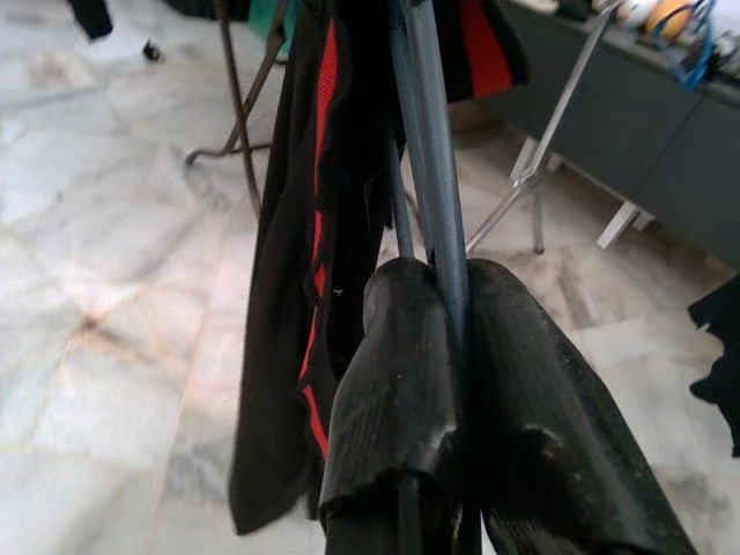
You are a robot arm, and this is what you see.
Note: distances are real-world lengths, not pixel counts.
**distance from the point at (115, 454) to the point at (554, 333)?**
88.8 centimeters

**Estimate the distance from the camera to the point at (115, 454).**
77.1 centimeters

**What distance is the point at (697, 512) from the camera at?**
89.8 centimeters

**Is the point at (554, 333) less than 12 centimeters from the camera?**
yes

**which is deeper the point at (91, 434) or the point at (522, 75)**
the point at (91, 434)

